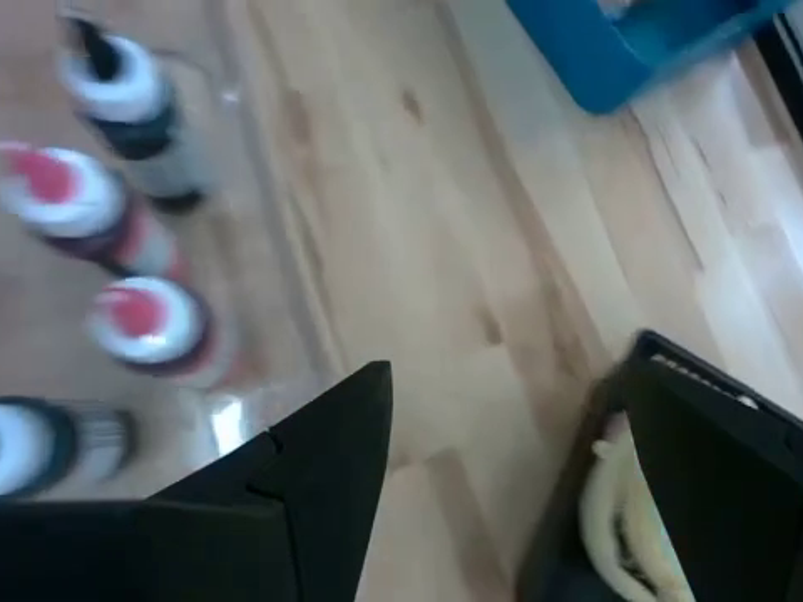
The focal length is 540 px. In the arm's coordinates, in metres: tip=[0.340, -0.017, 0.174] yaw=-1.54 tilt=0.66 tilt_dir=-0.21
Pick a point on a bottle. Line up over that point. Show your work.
Bottle: pixel (69, 199)
Going straight down, the gripper lands at: (428, 426)
Gap right in the image ~ -0.130 m
Gap up in the image ~ 0.065 m
Image right, in the arm's axes = (cos(yaw), sin(yaw)) = (cos(-1.54), sin(-1.54)) = (0.031, -1.000)
Image up, in the arm's axes = (-sin(yaw), cos(yaw)) = (1.000, 0.031)
Move = gap right * image right + gap up * image up = -0.130 * (0.031, -1.000) + 0.065 * (1.000, 0.031) = (0.061, 0.132) m
Goal = tip + move = (0.340, -0.017) + (0.061, 0.132) = (0.401, 0.115) m
Distance to move = sqrt(0.061**2 + 0.132**2) = 0.145 m
Lined up to begin with (within 0.02 m)? 0.145 >= 0.02, so no
